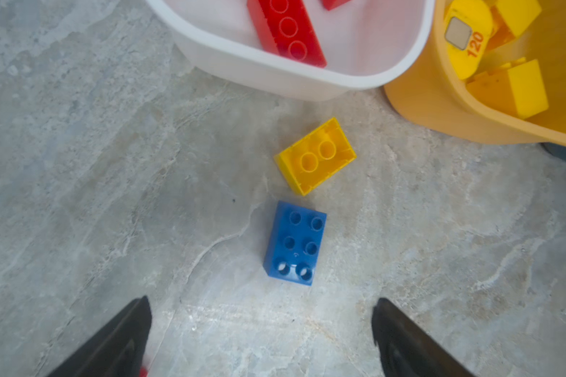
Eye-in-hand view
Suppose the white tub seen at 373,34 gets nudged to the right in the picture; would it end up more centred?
No
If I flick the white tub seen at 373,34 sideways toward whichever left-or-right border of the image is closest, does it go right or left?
Right
